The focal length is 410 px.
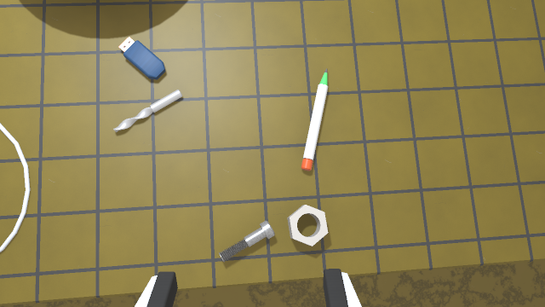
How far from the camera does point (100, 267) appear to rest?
1.189ft

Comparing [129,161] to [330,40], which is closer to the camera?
[129,161]

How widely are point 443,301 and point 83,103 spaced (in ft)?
4.227

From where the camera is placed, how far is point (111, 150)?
1.248 feet

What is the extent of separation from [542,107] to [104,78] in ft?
1.435

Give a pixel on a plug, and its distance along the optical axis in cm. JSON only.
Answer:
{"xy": [142, 59], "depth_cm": 38.8}

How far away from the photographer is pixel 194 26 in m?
0.408

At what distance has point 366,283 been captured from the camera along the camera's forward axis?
4.294ft

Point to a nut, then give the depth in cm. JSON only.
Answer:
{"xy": [318, 219], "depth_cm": 36.8}

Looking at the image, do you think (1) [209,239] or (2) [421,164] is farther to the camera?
(2) [421,164]

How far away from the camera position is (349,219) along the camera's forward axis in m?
0.387

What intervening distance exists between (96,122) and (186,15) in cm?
13.5

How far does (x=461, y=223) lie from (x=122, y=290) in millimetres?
319

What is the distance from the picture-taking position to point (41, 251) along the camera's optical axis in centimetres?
36.1

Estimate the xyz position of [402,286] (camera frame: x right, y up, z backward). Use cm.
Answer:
(41.4, -42.5, -131.6)

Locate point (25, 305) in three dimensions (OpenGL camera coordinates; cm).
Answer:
(-72.7, -44.8, -121.8)

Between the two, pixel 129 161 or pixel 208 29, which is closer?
pixel 129 161

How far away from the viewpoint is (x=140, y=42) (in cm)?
40.1

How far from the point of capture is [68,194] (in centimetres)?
37.1

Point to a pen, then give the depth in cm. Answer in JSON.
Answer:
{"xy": [315, 124], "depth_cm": 39.0}

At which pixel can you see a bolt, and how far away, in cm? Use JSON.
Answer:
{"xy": [249, 240], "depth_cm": 36.4}
